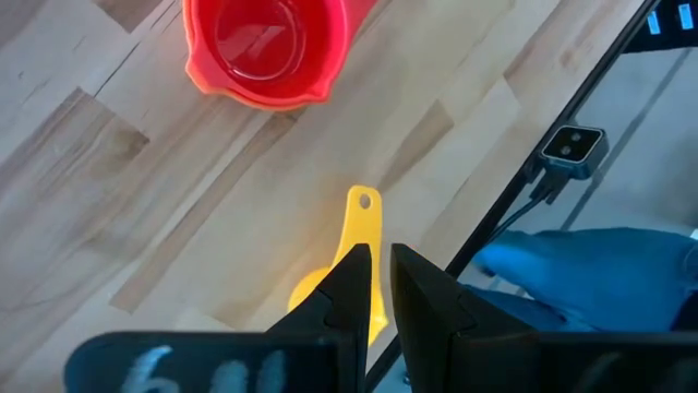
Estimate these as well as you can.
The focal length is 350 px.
[INFO] the surface at (275,221)/the surface at (321,57) farther from lens: surface at (275,221)
[INFO] the surface at (526,180) depth from viewpoint (centimeters): 37.9
[INFO] the surface at (252,60) depth (from camera) (centimeters): 21.8
[INFO] est. distance the surface at (526,180) to the surface at (275,221) (centimeters): 27.4
[INFO] the surface at (121,325) camera distance (centimeters): 22.9
[INFO] the surface at (447,212) or the surface at (135,52) nearer camera: surface at (135,52)
[INFO] 3D dist the surface at (447,212) to the surface at (252,60) (centimeters): 21.8
